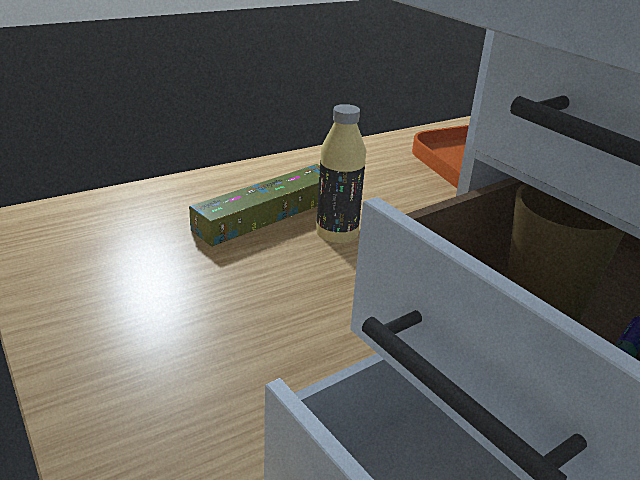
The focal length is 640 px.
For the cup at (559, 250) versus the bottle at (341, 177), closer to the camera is the cup.
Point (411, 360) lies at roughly 0.348 metres from the camera.
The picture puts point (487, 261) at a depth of 0.505 metres.
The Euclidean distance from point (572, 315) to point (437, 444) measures 0.160 metres.
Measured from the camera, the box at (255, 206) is 0.796 metres away.
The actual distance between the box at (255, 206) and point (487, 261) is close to 0.364 metres.
